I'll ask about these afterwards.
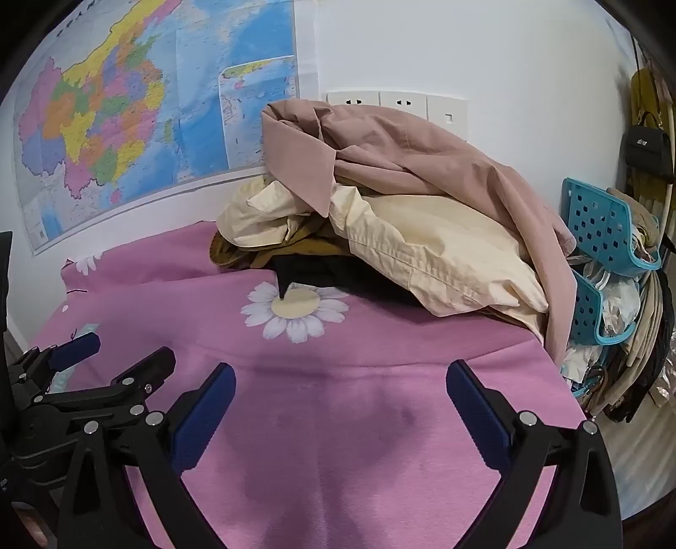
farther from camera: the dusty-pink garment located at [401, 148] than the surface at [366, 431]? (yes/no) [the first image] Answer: yes
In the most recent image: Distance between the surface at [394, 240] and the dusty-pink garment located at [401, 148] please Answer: 6.9 inches
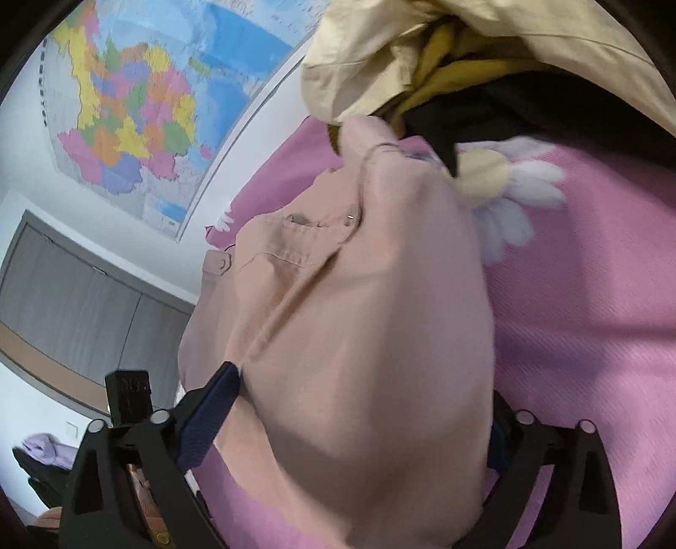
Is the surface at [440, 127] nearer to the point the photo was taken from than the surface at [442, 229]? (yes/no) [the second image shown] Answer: no
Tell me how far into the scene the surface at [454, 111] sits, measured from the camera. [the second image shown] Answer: 5.2 inches
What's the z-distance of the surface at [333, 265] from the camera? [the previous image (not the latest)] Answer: 13.9 inches
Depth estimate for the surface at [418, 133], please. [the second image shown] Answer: 6.1 inches
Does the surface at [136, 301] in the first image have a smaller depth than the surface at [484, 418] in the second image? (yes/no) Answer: no
